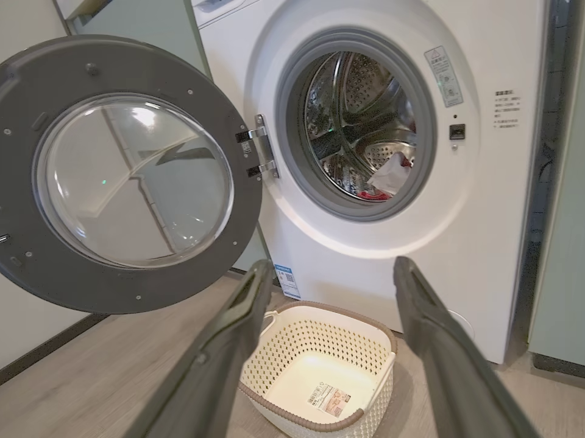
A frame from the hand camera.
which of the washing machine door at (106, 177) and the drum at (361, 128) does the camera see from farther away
The more distant is the drum.
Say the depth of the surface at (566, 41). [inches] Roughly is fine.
Depth: 12 inches.
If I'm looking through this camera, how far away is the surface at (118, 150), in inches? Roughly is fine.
It's roughly 20 inches from the lens.
